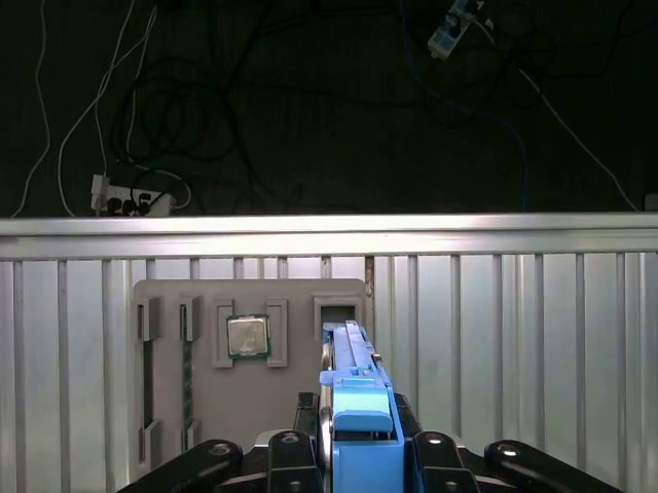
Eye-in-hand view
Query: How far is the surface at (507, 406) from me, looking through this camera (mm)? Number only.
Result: 375
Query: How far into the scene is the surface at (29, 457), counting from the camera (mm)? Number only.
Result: 360
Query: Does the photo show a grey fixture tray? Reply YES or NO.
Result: YES.
